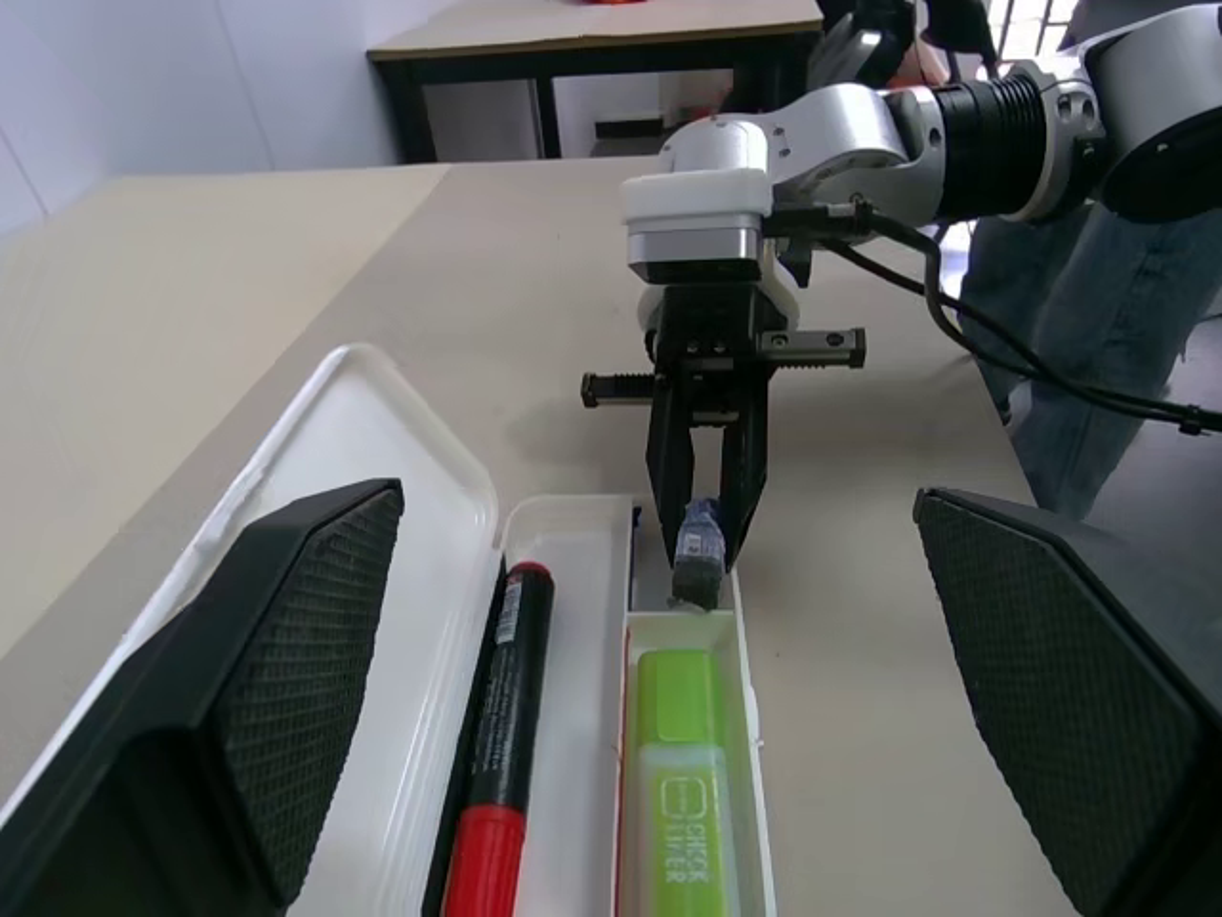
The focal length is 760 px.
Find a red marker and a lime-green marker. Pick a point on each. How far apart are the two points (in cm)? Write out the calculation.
Red marker: pixel (489, 839), depth ~ 19.4 cm
Lime-green marker: pixel (690, 877), depth ~ 18.5 cm
Gap in the image plane ~ 5.1 cm
Depth gap = 19.4 - 18.5 = 0.9 cm
Straight-line distance = sqrt(gap in the image plane**2 + depth gap**2) = sqrt(5.1**2 + 0.9**2) = 5.2 cm
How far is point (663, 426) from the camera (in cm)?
27.2
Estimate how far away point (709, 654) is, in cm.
24.0
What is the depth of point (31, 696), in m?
0.26
